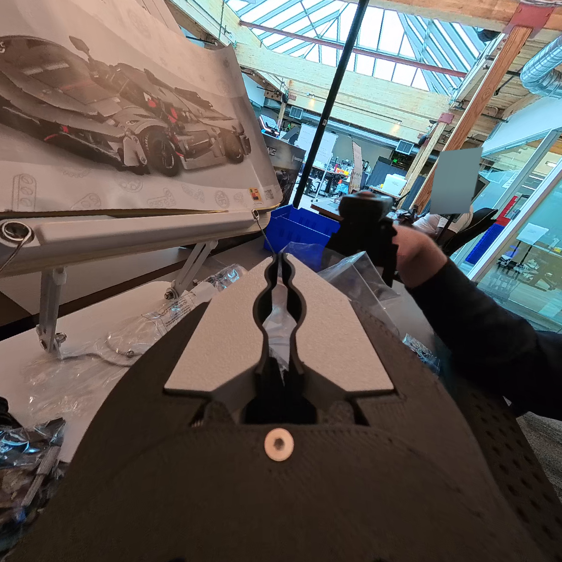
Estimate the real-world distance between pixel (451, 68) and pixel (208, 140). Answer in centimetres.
Around 704.4 cm, point to point.
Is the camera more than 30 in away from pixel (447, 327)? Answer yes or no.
No.
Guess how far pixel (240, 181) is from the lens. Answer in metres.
Estimated at 0.270 m.
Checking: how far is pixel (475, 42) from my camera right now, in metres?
3.761 m from the camera.
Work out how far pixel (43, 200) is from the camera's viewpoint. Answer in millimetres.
It's roughly 120 mm from the lens.
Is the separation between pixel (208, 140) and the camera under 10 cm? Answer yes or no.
No.
